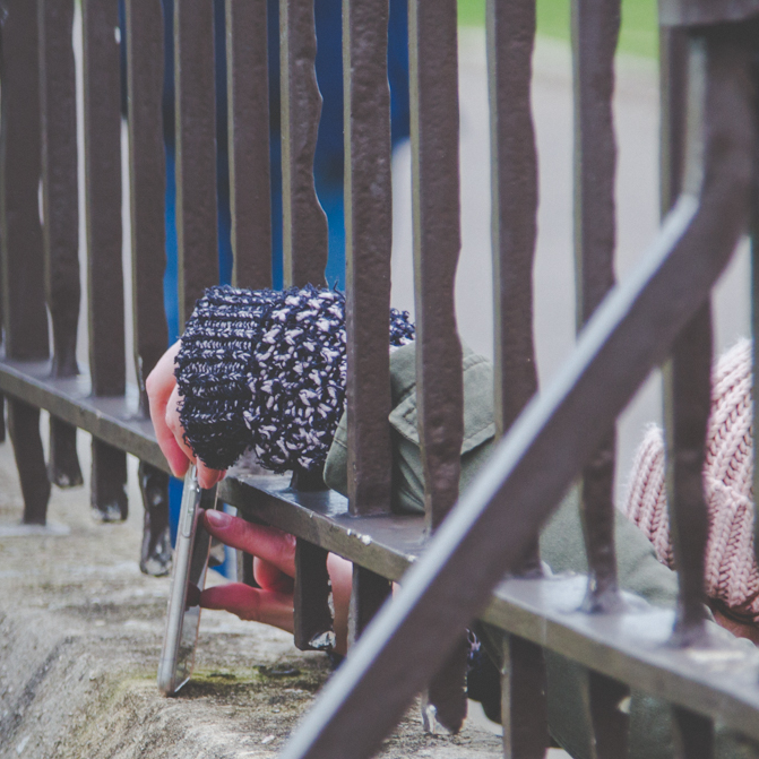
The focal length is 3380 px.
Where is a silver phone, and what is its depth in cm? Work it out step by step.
Pixel: (184, 591)
Opposite edges: (171, 695), (198, 484)
Apparent size = √((198 − 171)² + (695 − 484)²) = 213 px
Physical size ≈ 10.4 cm
Distance from the camera = focal length × physical size ÷ apparent size = 3380 × 10.4 ÷ 213 = 165.0 cm
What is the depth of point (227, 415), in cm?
161.1
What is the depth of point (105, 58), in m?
1.865
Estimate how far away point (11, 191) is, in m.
1.951
